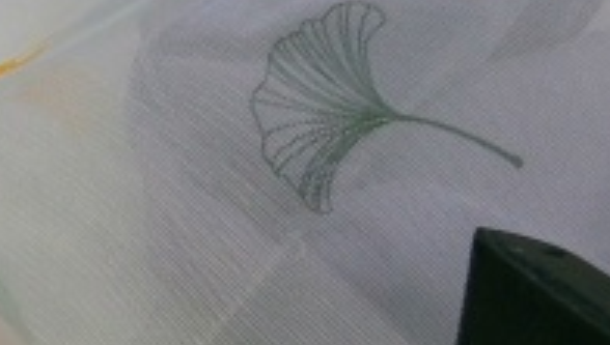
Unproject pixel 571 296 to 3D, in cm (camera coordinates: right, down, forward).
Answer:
(3.0, 1.5, 8.6)

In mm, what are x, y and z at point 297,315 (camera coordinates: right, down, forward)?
(-3, 40, 192)

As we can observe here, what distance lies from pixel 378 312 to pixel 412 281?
0.015 meters

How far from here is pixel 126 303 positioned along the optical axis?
0.181m

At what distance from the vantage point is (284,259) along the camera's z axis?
0.670ft

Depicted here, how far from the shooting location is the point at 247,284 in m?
0.195

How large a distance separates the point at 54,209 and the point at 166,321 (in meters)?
0.053

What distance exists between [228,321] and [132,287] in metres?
0.029

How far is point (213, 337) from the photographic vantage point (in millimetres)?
180

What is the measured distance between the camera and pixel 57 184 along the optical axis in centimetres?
20.6

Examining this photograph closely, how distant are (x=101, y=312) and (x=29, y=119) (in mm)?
84

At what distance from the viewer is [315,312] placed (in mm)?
194

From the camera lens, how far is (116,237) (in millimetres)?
196

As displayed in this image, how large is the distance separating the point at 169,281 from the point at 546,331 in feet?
0.403

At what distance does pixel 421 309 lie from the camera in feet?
0.659

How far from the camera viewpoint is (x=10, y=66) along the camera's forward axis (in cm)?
24.0

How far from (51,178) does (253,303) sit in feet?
0.252

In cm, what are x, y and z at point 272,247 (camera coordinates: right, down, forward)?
(-1.0, 2.3, 20.6)
